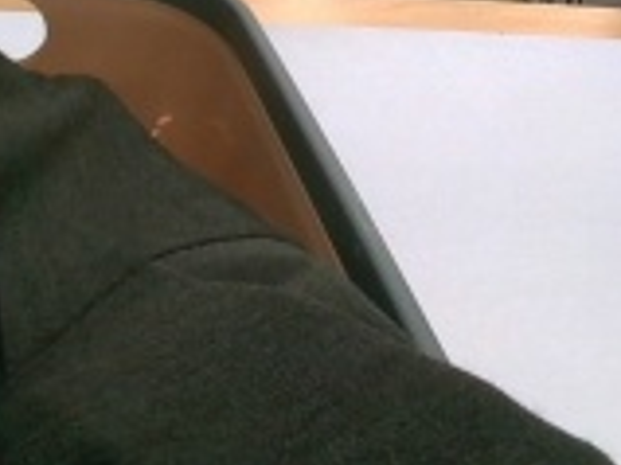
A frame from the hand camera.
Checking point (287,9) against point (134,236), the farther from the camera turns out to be point (287,9).
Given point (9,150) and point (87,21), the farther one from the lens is point (87,21).
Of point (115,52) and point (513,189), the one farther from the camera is point (513,189).
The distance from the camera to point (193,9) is 251mm.
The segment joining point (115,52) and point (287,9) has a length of 263mm.
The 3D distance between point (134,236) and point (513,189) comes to 224mm.
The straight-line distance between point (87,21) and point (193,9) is 33mm.
